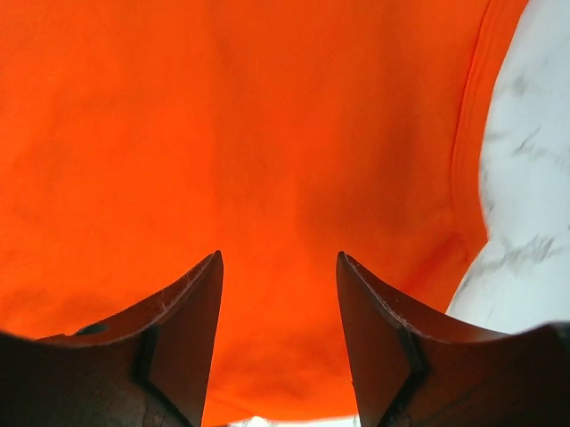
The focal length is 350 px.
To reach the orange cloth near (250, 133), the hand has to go left.
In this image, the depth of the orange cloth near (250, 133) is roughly 20 cm.
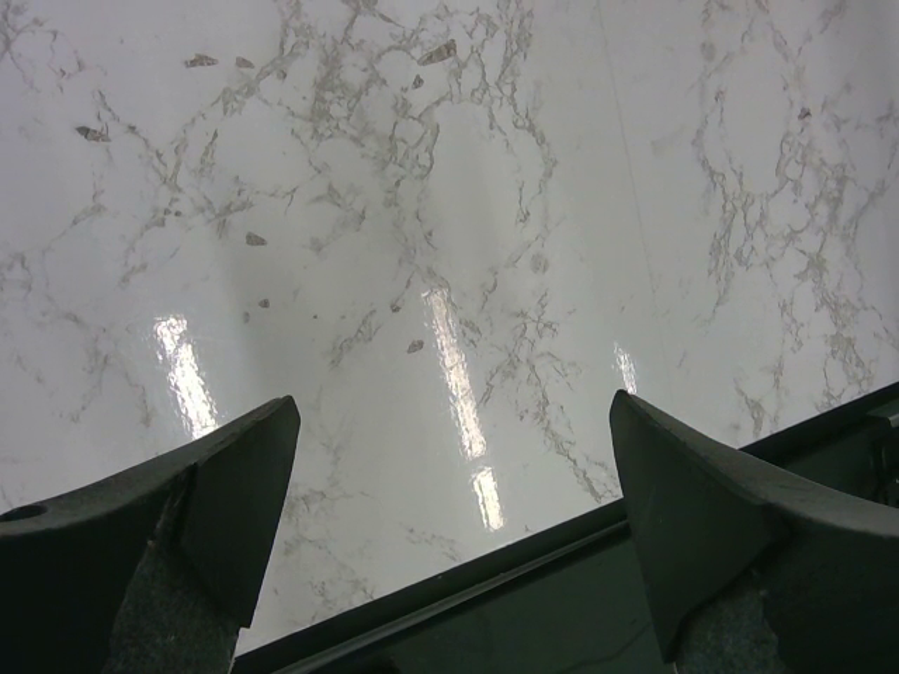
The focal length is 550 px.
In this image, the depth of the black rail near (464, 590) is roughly 34 cm.
